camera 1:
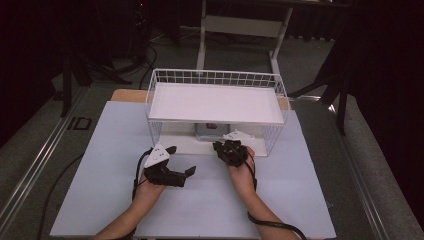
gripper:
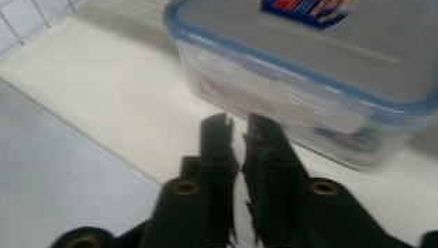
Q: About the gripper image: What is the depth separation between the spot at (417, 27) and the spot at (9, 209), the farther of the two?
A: 0.033 meters
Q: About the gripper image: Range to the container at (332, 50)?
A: 0.120 meters
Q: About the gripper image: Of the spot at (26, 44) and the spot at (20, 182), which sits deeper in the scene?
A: The spot at (26, 44)
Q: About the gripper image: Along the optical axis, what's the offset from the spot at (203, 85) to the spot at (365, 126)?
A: -0.046 meters
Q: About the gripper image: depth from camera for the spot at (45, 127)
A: 0.191 meters
